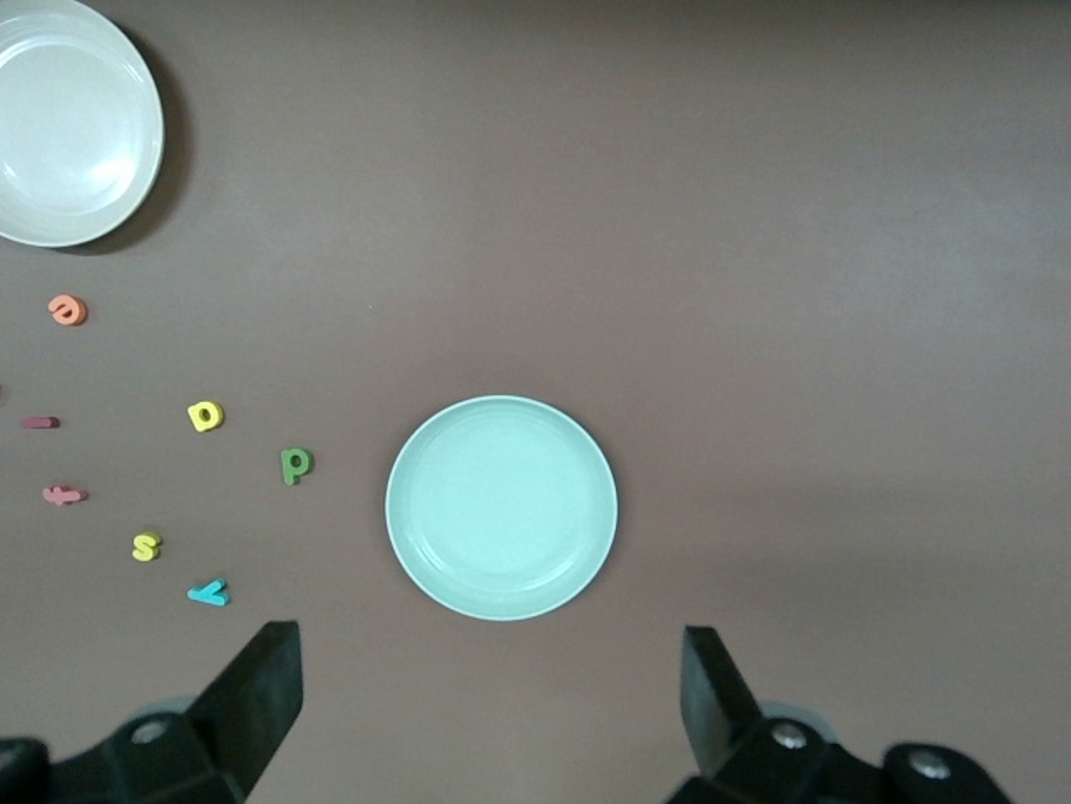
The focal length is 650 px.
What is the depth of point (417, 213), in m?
0.553
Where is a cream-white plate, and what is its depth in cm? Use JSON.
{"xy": [79, 99], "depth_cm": 54.8}
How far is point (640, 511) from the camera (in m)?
0.577
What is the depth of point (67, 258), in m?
0.566
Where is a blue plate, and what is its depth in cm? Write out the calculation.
Location: (499, 489)
Edge pixels: (385, 507), (616, 507)
Span in the image = 616 - 385 = 231 px
True span ≈ 19.9 cm
Depth = focal length × true span / span in the image = 650 × 19.9 / 231 = 56.0 cm
